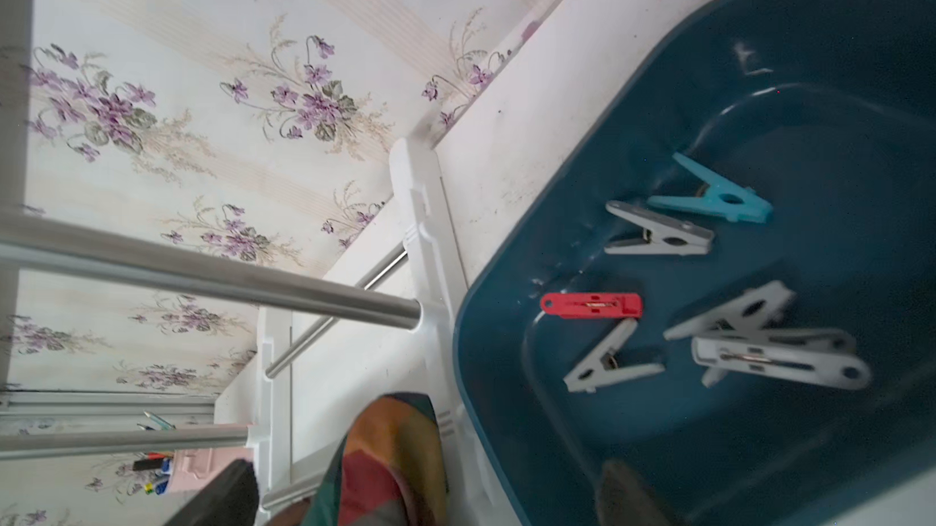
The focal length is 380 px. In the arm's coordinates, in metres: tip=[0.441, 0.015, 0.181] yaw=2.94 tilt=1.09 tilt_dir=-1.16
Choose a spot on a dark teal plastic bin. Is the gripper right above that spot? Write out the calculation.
Dark teal plastic bin: at (817, 161)
Spot straight below the gripper: (667, 446)
Offset right in the picture ≈ 0.088 m
Offset up in the picture ≈ 0.121 m
Picture right, in the arm's axes = (cos(yaw), sin(yaw)) = (cos(2.94), sin(2.94)) = (-0.980, 0.200)
Picture up, in the arm's axes = (-sin(yaw), cos(yaw)) = (-0.200, -0.980)
Move = offset right · picture right + offset up · picture up = 0.088 · (-0.980, 0.200) + 0.121 · (-0.200, -0.980) = (-0.110, -0.101) m
New position = tip + move = (0.441, 0.015) + (-0.110, -0.101) = (0.331, -0.086) m
Distance to move = √((-0.110)² + (-0.101)²) = 0.149 m
Lined up (within 0.02 m)? 0.149 ≥ 0.02, so no
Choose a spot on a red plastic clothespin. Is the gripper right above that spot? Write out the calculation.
Red plastic clothespin: at (590, 305)
Spot straight below the gripper: (667, 446)
Offset right in the picture ≈ -0.023 m
Offset up in the picture ≈ 0.074 m
Picture right, in the arm's axes = (cos(yaw), sin(yaw)) = (cos(2.94), sin(2.94)) = (-0.980, 0.200)
Picture up, in the arm's axes = (-sin(yaw), cos(yaw)) = (-0.200, -0.980)
Move = offset right · picture right + offset up · picture up = -0.023 · (-0.980, 0.200) + 0.074 · (-0.200, -0.980) = (0.008, -0.077) m
New position = tip + move = (0.441, 0.015) + (0.008, -0.077) = (0.449, -0.062) m
Distance to move = √(0.008² + (-0.077)²) = 0.077 m
Lined up (within 0.02 m)? 0.077 ≥ 0.02, so no
